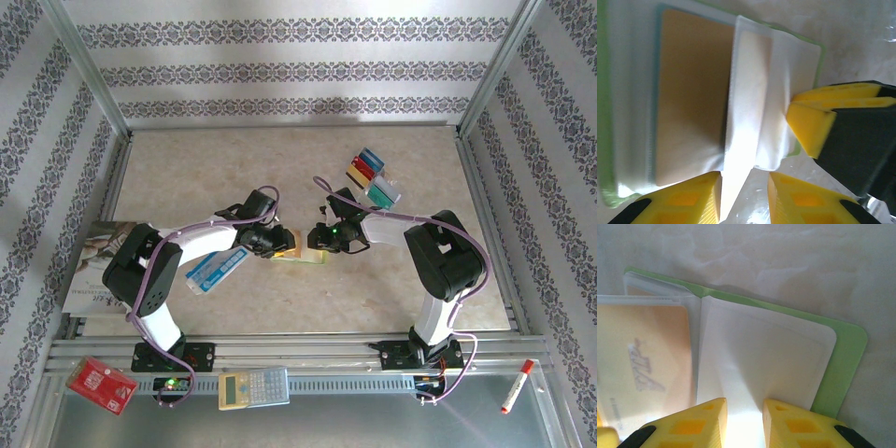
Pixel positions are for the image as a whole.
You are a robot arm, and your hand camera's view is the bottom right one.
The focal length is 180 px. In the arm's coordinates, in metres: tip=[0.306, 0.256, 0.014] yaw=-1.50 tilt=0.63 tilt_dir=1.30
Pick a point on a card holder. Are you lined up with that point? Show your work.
Card holder: pixel (840, 364)
Going straight down, the gripper lands at: (751, 403)
Offset right in the image ≈ 0.038 m
Offset up in the image ≈ 0.030 m
Image right, in the arm's axes = (cos(yaw), sin(yaw)) = (cos(-1.50), sin(-1.50)) = (0.071, -0.997)
Image up, in the arm's axes = (-sin(yaw), cos(yaw)) = (0.997, 0.071)
Move = offset right × image right + offset up × image up = 0.038 × (0.071, -0.997) + 0.030 × (0.997, 0.071) = (0.033, -0.036) m
Goal = tip + move = (0.306, 0.256) + (0.033, -0.036) = (0.339, 0.220) m
Length of the move = √(0.033² + (-0.036)²) = 0.049 m
Lined up (within 0.02 m)? 0.049 ≥ 0.02, so no
